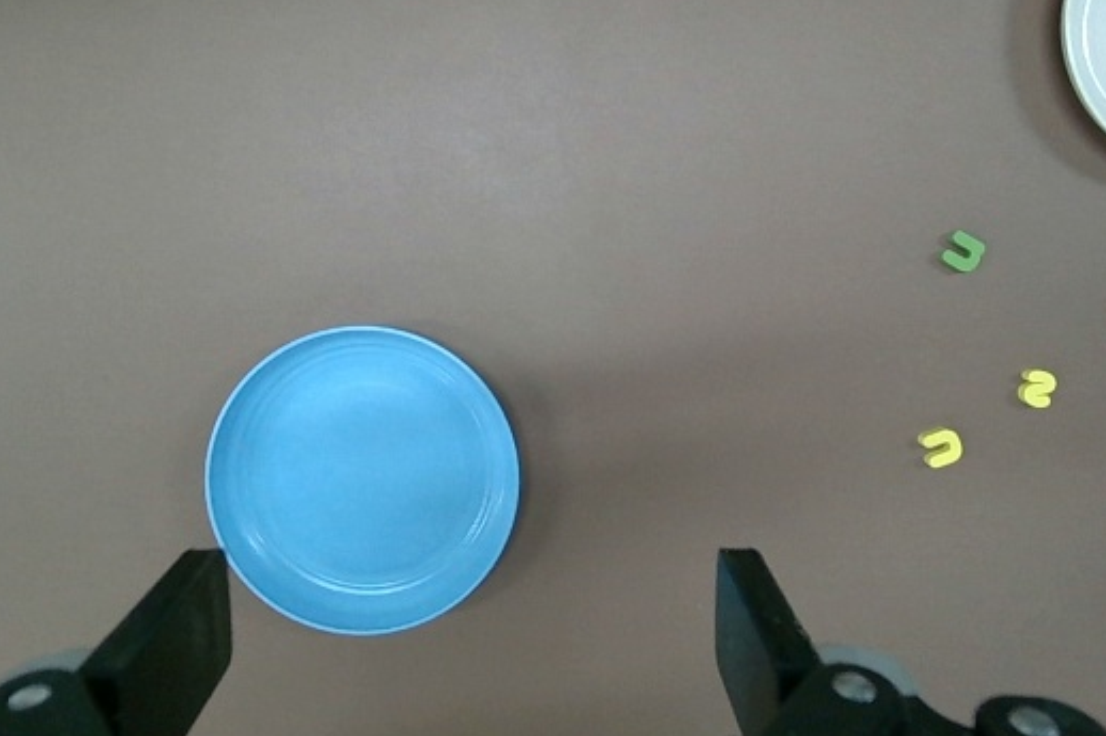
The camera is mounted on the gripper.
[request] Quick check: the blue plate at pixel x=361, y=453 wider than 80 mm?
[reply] Yes.
